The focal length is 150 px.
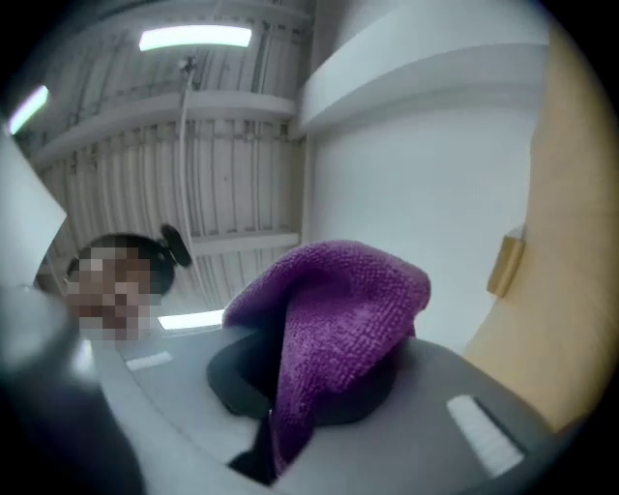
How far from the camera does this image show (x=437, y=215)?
24.77 inches

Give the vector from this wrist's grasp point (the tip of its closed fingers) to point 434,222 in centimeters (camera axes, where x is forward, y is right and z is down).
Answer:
(54.6, 69.7, -16.4)

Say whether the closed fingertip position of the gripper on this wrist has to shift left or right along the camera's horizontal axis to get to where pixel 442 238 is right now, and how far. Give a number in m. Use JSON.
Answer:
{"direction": "right", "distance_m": 0.725}

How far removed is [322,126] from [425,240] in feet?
4.491

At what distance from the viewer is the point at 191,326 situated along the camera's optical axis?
4.479ft

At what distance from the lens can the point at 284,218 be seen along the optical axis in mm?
2090

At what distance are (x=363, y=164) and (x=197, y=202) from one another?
1.836 meters

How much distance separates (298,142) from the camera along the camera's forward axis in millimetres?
1717

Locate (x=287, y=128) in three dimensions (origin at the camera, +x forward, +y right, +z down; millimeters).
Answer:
(1620, -270, -1506)

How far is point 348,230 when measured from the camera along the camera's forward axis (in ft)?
4.250

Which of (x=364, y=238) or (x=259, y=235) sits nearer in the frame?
(x=364, y=238)

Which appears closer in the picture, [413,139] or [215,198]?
[413,139]

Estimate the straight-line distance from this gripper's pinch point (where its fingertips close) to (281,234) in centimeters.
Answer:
182.5

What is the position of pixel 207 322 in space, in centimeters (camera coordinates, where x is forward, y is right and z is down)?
(145.4, -123.1, 97.0)

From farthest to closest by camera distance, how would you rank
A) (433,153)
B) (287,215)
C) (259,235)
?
(287,215), (259,235), (433,153)

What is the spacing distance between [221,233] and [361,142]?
185.4cm

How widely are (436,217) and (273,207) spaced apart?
180.3 centimetres

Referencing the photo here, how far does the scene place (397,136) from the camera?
28.07 inches

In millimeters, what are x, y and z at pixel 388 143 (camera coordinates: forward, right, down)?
(786, 526, -656)

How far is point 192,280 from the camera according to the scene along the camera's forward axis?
1750 mm

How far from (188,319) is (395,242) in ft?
7.392

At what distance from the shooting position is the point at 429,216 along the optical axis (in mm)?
669

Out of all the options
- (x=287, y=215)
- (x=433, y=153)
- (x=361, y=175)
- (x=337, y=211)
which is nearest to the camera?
(x=433, y=153)

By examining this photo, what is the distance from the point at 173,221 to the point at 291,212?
1.573 meters

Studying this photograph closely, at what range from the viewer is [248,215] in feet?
6.052

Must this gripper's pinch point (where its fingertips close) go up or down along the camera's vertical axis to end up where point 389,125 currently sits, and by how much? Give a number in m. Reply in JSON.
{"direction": "up", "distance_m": 0.829}

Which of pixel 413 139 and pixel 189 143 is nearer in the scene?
pixel 413 139
